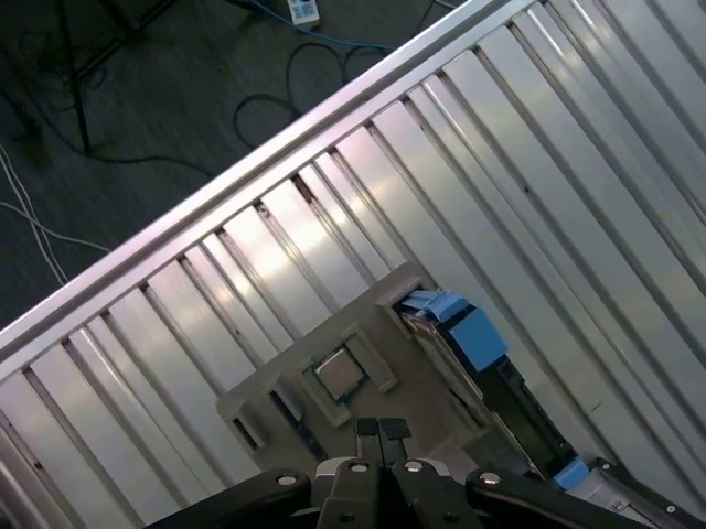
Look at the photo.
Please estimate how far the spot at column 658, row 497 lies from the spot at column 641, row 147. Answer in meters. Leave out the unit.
0.291
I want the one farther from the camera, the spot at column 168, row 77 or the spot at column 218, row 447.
spot at column 168, row 77
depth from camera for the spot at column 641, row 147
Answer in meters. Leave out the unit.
0.394
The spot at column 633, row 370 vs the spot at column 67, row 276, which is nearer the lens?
spot at column 633, row 370
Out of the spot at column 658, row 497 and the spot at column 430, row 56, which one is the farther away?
spot at column 430, row 56
